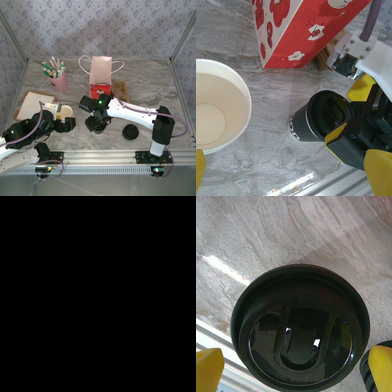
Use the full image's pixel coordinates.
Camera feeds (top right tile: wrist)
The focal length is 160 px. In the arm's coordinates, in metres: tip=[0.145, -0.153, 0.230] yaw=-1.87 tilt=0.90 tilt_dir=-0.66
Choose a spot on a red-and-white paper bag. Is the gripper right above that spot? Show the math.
Red-and-white paper bag: pixel (300, 28)
Going straight down, the gripper lands at: (234, 160)
Offset right in the image ≈ 0.067 m
Offset up in the image ≈ 0.203 m
Image right, in the arm's axes = (cos(yaw), sin(yaw)) = (cos(-1.87), sin(-1.87)) = (-0.295, -0.956)
Image up, in the arm's axes = (-sin(yaw), cos(yaw)) = (0.956, -0.295)
Move = offset right * image right + offset up * image up = 0.067 * (-0.295, -0.956) + 0.203 * (0.956, -0.295) = (0.174, -0.124) m
Target = tip + move = (0.145, -0.153) + (0.174, -0.124) = (0.319, -0.277) m
Length of the move = sqrt(0.174^2 + (-0.124)^2) = 0.214 m
Lined up (within 0.02 m)? 0.214 >= 0.02, so no
